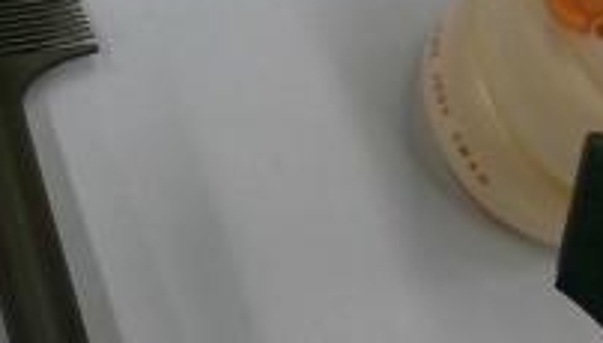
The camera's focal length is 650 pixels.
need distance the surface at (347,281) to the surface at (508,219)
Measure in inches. 2.2in.
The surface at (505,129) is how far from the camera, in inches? 7.4in.
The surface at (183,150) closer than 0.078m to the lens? No.
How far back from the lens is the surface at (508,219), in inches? 8.3in.
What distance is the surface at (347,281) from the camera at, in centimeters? 19.8cm.
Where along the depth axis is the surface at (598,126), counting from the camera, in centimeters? 16.5cm.
